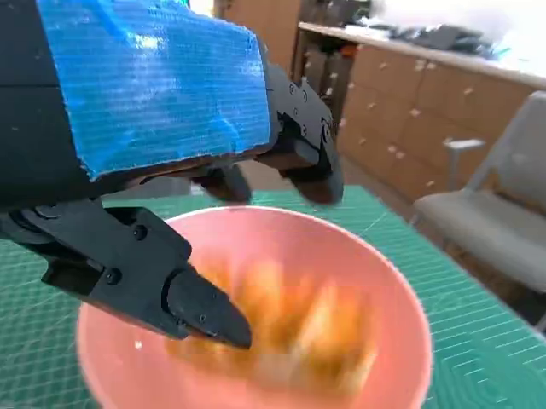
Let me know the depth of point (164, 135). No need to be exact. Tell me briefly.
In camera coordinates, point (164, 135) has a depth of 7 cm.
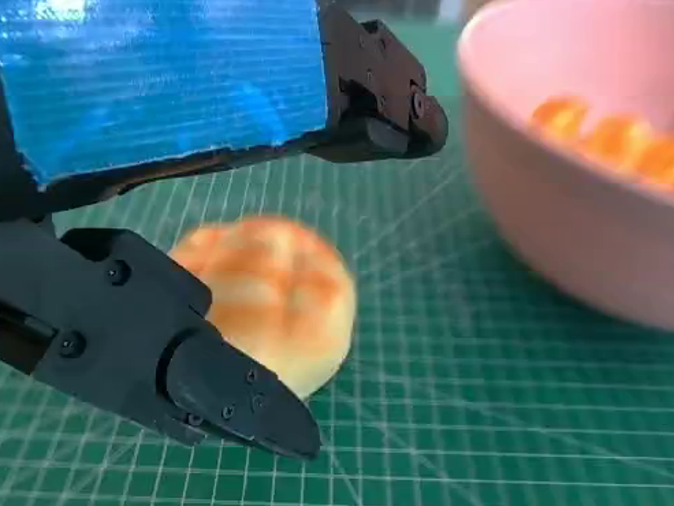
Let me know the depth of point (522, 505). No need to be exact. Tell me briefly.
In camera coordinates, point (522, 505) has a depth of 18 cm.
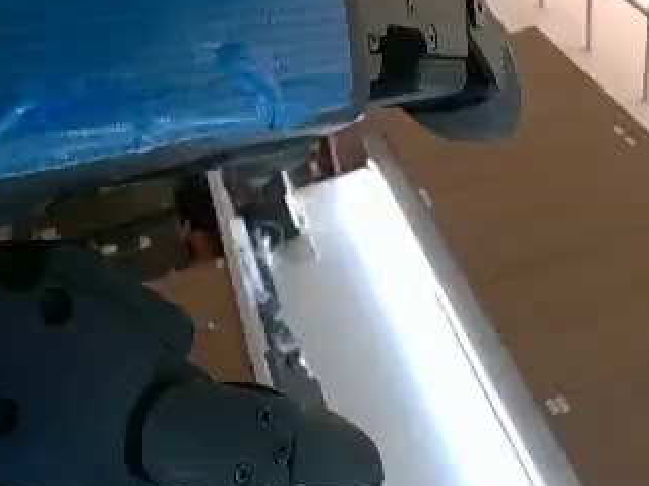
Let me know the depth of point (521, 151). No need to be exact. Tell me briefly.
In camera coordinates, point (521, 151) has a depth of 303 cm.
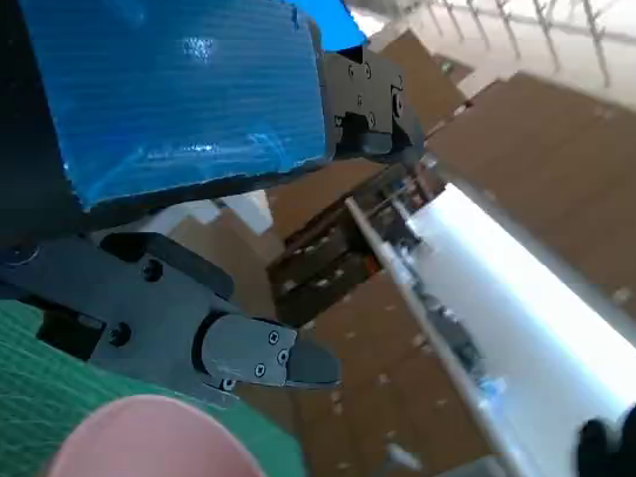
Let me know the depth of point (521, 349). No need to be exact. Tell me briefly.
In camera coordinates, point (521, 349) has a depth of 225 cm.
